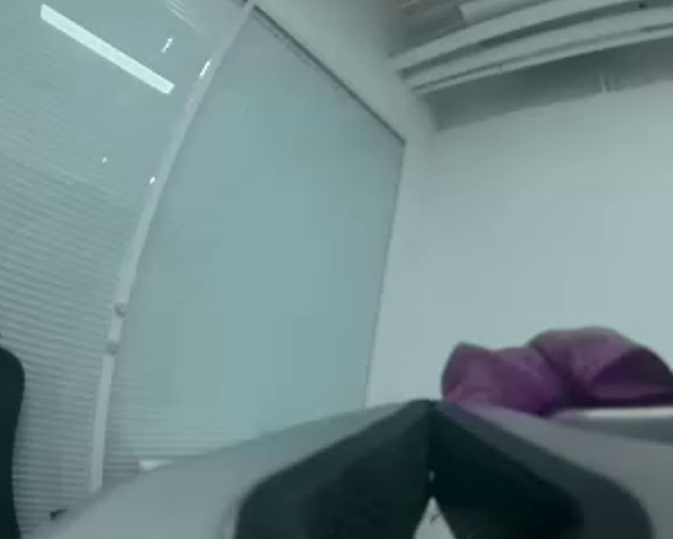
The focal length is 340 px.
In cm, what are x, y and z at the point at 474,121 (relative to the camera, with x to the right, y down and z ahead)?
(86.5, -96.0, 195.7)

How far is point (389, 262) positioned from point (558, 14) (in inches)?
61.55

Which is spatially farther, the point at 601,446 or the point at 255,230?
the point at 255,230

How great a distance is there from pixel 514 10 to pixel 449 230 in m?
1.259

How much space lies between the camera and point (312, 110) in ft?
4.828

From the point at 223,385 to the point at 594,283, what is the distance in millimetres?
1527

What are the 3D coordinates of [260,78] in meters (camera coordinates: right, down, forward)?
(-0.333, -0.760, 1.280)

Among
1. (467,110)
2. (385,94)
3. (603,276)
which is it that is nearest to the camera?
(603,276)

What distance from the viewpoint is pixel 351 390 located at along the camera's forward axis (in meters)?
1.643

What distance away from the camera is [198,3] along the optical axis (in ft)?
3.498

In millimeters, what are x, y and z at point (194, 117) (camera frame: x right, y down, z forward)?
(-511, -515, 1122)

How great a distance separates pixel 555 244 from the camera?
1370 millimetres

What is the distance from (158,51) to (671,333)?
2.150 m

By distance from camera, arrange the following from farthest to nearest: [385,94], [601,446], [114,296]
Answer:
1. [385,94]
2. [114,296]
3. [601,446]

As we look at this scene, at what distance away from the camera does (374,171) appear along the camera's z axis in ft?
5.748

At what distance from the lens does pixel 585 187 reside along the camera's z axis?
4.422ft

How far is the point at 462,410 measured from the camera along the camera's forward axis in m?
0.102

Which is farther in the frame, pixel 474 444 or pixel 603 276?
pixel 603 276

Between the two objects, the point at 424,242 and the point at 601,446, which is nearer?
the point at 601,446

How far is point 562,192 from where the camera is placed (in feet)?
4.661

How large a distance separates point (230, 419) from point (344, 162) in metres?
1.202

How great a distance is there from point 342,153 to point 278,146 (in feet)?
1.172

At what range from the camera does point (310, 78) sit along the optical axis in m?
1.453
